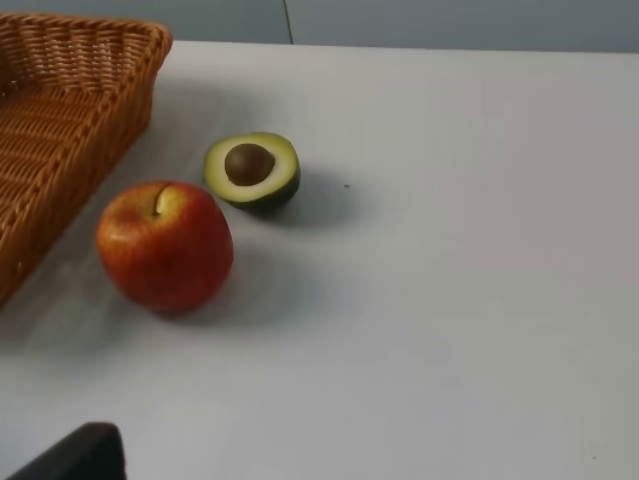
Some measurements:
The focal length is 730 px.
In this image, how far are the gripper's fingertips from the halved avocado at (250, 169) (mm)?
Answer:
approximately 401 millimetres
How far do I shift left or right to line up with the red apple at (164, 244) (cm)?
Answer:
13.2 centimetres left
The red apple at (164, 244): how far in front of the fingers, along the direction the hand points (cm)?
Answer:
approximately 29.9 centimetres
